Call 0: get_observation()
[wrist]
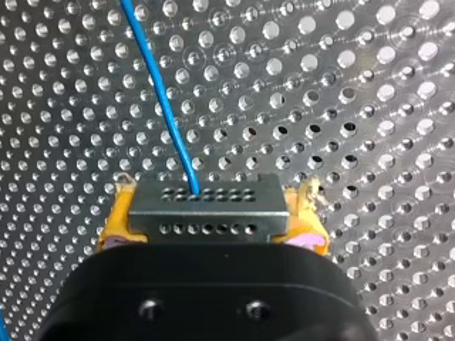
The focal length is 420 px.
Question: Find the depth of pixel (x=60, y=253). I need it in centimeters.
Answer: 38.2 centimetres.

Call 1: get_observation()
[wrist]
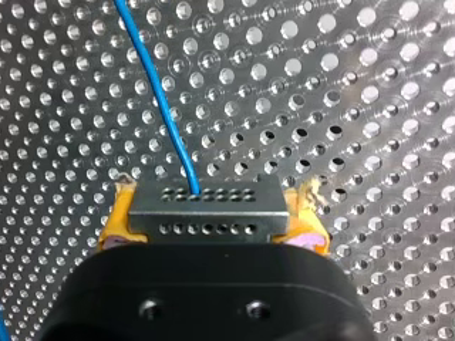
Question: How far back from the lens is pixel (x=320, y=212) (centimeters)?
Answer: 27.8 centimetres.

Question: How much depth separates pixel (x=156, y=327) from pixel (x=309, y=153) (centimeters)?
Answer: 19.5 centimetres.

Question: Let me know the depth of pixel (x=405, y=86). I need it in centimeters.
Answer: 23.4 centimetres.

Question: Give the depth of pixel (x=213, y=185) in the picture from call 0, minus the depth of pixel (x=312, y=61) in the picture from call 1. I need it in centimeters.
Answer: -11.7 centimetres.

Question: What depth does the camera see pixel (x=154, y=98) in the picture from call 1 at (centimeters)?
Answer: 28.0 centimetres.

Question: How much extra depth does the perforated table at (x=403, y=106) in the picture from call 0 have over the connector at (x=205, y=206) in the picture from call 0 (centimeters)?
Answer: 12.7 centimetres.

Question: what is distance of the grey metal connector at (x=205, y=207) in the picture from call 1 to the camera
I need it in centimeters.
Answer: 11.6 centimetres.

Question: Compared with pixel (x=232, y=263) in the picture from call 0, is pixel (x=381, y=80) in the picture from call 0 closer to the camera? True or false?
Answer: False.

